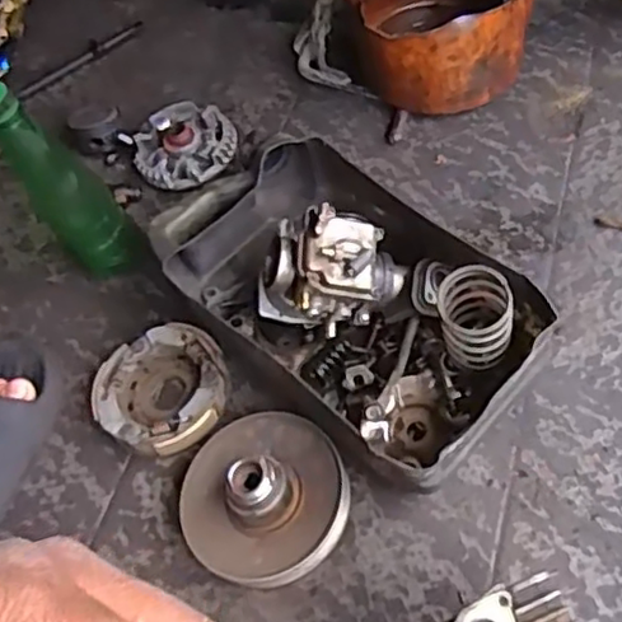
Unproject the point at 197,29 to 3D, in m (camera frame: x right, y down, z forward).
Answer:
(-0.134, -0.338, 0.909)

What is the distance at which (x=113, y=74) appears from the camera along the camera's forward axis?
92.0cm

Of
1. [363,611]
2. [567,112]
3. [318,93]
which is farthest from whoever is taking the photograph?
[318,93]

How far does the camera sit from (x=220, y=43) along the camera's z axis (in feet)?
2.95

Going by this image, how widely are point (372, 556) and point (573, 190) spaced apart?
36.7 centimetres

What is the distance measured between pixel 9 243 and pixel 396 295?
0.42 metres

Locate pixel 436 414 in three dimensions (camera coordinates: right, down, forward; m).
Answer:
(0.097, 0.078, 0.578)

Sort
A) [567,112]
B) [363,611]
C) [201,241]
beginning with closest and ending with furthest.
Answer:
[363,611], [201,241], [567,112]

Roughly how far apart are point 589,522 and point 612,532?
0.02 metres

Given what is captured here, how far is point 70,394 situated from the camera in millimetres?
697

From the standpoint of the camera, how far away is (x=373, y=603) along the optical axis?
0.56 m

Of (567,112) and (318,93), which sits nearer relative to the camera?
(567,112)

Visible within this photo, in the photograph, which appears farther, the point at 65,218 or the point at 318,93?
the point at 318,93

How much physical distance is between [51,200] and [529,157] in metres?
0.43

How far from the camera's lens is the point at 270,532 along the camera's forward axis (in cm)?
57.6

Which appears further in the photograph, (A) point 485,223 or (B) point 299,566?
(A) point 485,223

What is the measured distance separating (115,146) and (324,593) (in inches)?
19.62

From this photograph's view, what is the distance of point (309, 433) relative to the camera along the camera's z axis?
1.961 ft

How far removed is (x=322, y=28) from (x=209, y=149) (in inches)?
7.05

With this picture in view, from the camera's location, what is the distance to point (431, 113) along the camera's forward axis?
29.23 inches

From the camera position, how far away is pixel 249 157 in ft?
2.21

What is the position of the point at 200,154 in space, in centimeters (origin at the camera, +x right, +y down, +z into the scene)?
(-10.9, -15.9, 77.3)

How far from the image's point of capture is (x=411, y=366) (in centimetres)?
60.3
